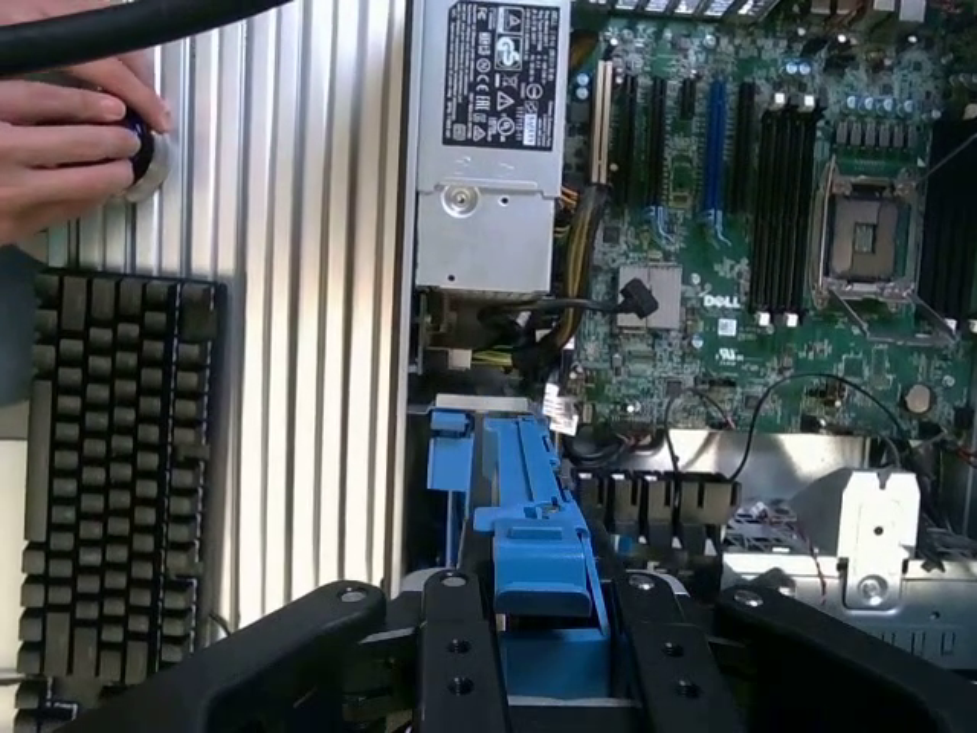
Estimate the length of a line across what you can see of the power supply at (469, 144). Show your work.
True span ≈ 6.6 cm
Edges: (418, 142), (562, 148)
Span in the image = √((562 − 418)² + (148 − 142)²) = 144 px
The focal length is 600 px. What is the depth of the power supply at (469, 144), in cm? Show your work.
Depth = focal length × true span ÷ span in the image = 600 × 6.6 ÷ 144 = 27.5 cm
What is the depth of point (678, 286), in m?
0.418
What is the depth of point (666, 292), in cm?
41.8
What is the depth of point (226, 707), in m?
0.078
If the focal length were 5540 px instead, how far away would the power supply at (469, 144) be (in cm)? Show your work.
Depth = focal length × true span ÷ span in the image = 5540 × 6.6 ÷ 144 = 253.9 cm
